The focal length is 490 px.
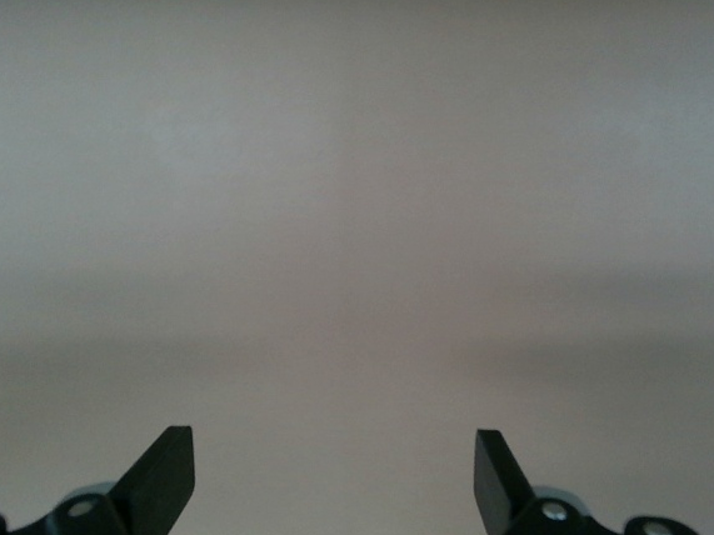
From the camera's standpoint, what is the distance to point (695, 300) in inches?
18.28

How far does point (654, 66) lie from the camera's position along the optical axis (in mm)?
436

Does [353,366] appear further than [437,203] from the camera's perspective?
Yes

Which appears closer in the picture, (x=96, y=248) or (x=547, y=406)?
(x=547, y=406)

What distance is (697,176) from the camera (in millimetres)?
446

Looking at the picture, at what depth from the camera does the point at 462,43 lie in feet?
1.493

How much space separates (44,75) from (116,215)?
0.535 feet

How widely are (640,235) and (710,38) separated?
0.187 meters

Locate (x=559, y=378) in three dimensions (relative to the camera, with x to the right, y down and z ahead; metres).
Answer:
(0.210, 0.115, 0.495)

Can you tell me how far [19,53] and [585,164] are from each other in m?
0.593

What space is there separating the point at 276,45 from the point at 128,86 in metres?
0.164

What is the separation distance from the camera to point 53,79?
20.25 inches

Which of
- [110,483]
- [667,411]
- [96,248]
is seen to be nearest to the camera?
[667,411]

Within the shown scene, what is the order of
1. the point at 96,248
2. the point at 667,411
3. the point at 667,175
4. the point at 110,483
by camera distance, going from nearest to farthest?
1. the point at 667,175
2. the point at 667,411
3. the point at 96,248
4. the point at 110,483

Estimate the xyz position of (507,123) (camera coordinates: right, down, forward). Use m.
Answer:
(0.145, -0.140, 0.462)

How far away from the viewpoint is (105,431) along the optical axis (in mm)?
576

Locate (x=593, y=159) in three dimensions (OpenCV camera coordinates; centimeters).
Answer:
(22.8, -10.4, 45.7)

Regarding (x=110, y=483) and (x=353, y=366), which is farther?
(x=110, y=483)

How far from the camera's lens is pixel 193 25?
486 mm

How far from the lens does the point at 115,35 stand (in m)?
0.498

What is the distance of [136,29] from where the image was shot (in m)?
0.494

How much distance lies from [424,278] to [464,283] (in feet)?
0.135

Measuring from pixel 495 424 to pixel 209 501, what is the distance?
0.345 m
